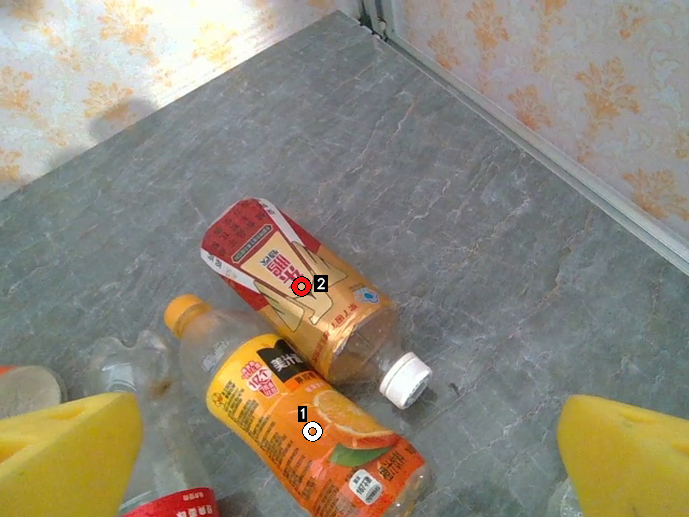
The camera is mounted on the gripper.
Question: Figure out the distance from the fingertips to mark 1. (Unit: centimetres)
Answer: Approximately 14.0 centimeters.

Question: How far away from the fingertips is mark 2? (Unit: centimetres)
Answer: Approximately 17.1 centimeters.

